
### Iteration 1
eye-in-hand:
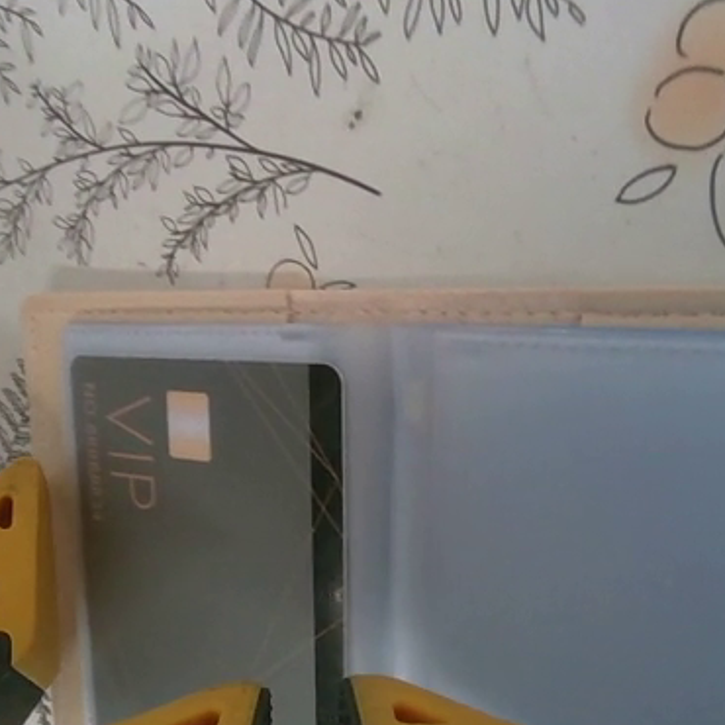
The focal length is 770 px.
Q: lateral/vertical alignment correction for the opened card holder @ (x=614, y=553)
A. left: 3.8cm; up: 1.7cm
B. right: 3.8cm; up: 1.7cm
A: B. right: 3.8cm; up: 1.7cm

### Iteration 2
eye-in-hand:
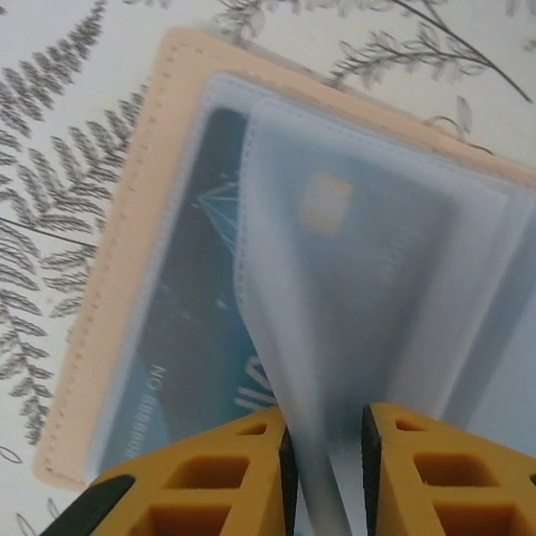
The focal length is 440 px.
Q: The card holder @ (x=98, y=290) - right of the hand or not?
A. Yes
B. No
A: B. No
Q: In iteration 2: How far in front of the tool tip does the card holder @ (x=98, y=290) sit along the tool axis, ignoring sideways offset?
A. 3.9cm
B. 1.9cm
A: B. 1.9cm
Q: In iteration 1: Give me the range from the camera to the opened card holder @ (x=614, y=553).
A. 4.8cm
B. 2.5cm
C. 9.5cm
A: C. 9.5cm
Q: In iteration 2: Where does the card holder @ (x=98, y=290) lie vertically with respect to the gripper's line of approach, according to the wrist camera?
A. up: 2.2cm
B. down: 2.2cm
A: A. up: 2.2cm
